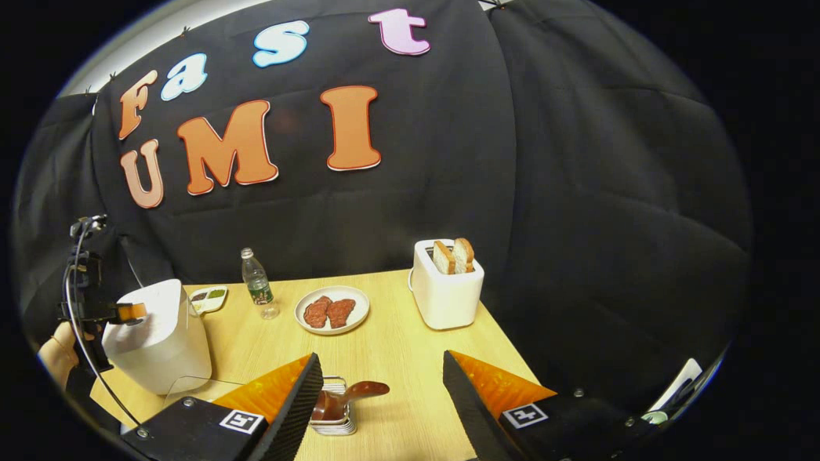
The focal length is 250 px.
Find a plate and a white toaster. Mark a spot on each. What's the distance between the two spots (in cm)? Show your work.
Plate: pixel (338, 292), depth ≈ 73.3 cm
White toaster: pixel (446, 292), depth ≈ 49.3 cm
Difference across the image ≈ 26.1 cm
Depth difference = 73.3 - 49.3 = 24.0 cm
Straight-line distance = sqrt(difference across the image^2 + depth difference^2) = sqrt(26.1^2 + 24.0^2) = 35.5 cm
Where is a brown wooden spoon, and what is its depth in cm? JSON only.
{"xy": [331, 404], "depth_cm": 30.3}
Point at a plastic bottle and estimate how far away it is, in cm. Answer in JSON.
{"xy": [254, 274], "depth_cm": 60.2}
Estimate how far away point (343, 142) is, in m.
0.71
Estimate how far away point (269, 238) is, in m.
0.83
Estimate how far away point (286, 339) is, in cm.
55.8
